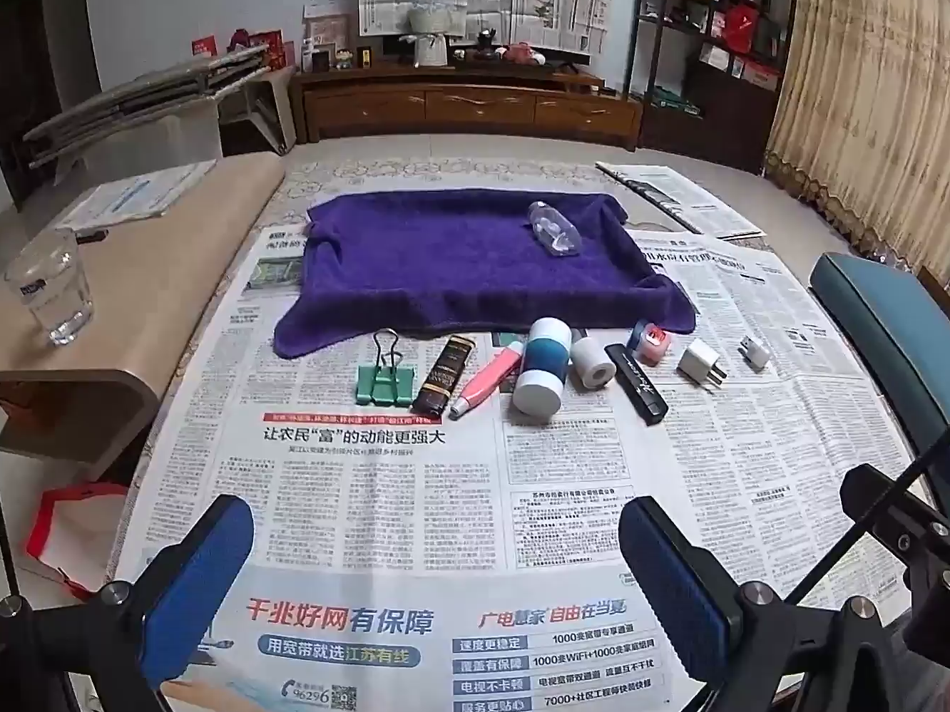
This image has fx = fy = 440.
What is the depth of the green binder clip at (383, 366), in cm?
35.2
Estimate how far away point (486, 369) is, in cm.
33.8
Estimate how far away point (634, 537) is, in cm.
9.8
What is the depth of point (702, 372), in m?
0.332
